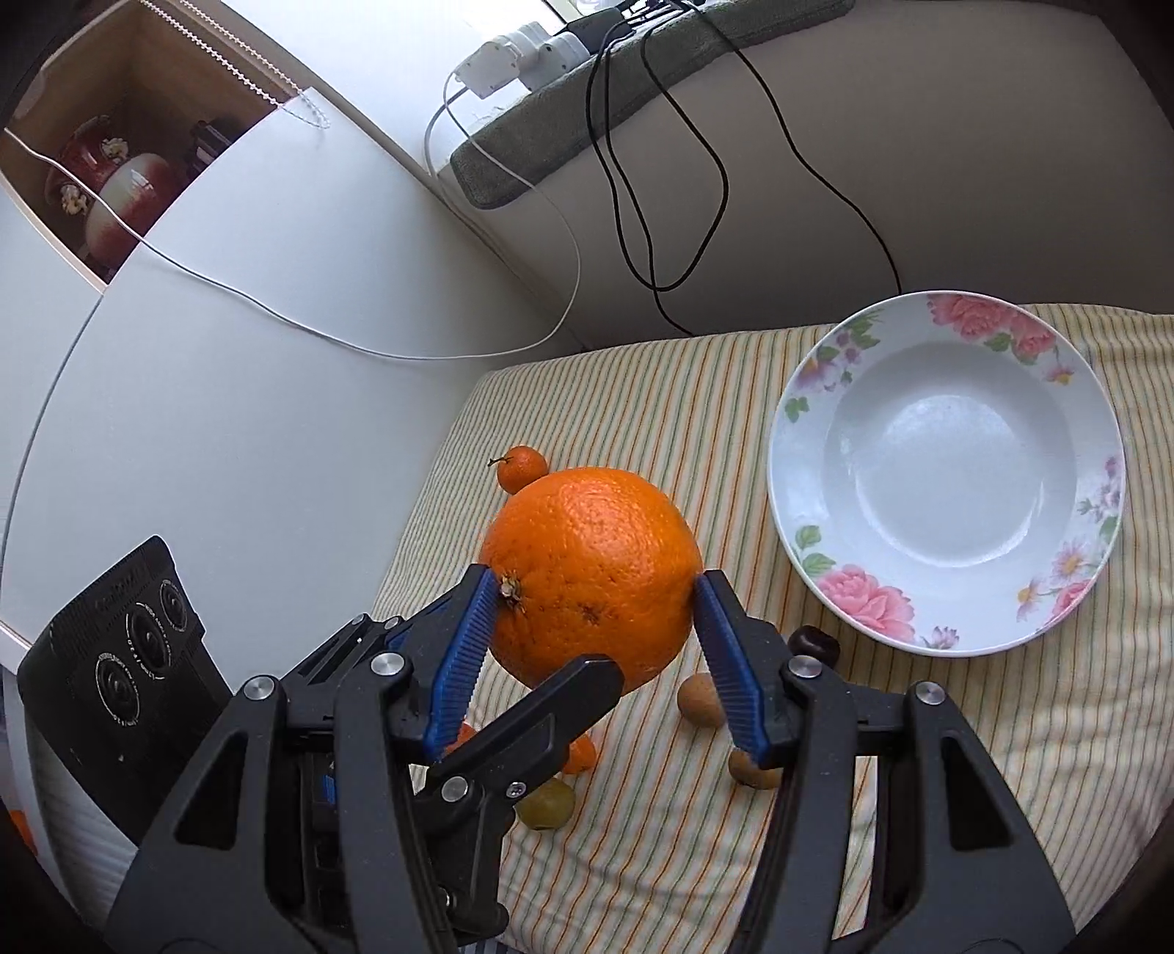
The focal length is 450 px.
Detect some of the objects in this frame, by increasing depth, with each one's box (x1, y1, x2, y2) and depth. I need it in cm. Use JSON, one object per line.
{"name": "brown round fruit", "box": [728, 749, 782, 790], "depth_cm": 14.3}
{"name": "brown round fruit", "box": [677, 673, 726, 729], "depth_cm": 17.2}
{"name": "brown round fruit", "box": [515, 779, 575, 831], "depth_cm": 17.8}

